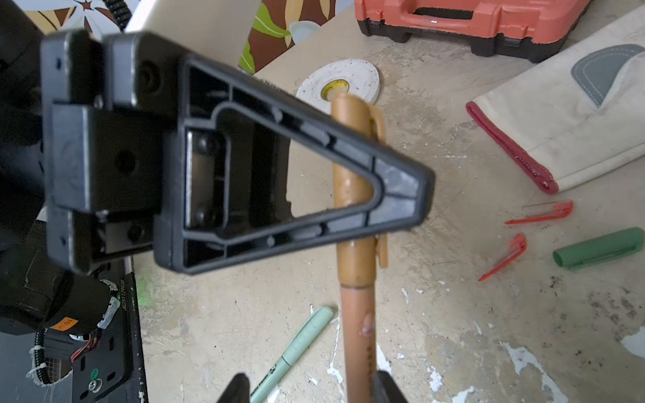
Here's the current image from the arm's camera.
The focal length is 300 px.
- How much more distant from the viewpoint is the spot at <339, 385> than the spot at <386, 399>? (in m) Leave out the unit.
= 0.171
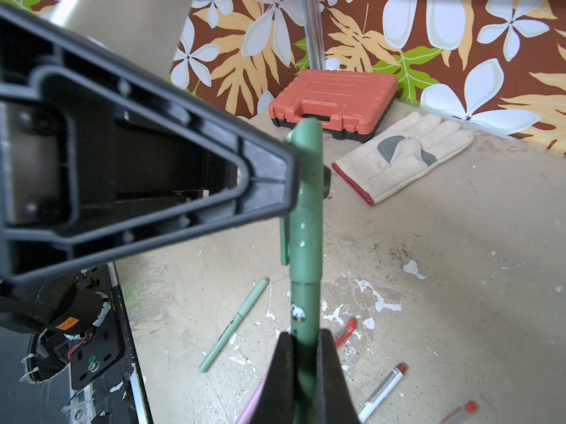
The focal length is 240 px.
- How much more distant from the viewpoint is the spot at <215, 77> than the spot at <340, 149>? (in m) Leave out the unit.
= 0.113
